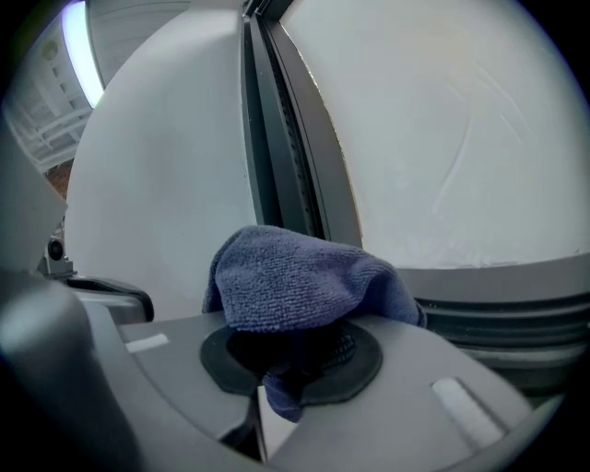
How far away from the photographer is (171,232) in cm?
14.3

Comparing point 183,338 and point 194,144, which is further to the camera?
point 194,144

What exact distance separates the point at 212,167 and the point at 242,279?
0.184 meters

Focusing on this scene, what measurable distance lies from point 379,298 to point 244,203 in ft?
0.624

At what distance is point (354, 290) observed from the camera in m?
0.067

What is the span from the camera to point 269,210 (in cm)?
15.4

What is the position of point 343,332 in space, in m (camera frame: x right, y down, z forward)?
(0.027, 0.054, 0.066)

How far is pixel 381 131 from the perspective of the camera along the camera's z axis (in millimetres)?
110

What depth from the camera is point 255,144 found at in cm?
15.3

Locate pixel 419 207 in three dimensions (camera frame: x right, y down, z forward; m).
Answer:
(0.111, -0.023, 0.099)

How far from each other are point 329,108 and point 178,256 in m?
0.284

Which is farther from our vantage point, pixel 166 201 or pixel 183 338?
pixel 166 201

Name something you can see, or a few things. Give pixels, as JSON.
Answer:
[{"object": "blue cloth", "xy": [296, 282]}]

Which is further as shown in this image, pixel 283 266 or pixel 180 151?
pixel 180 151

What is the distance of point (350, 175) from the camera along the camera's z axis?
15.7 centimetres

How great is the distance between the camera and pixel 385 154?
0.114 m

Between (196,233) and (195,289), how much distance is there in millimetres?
72

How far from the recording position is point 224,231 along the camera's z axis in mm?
177
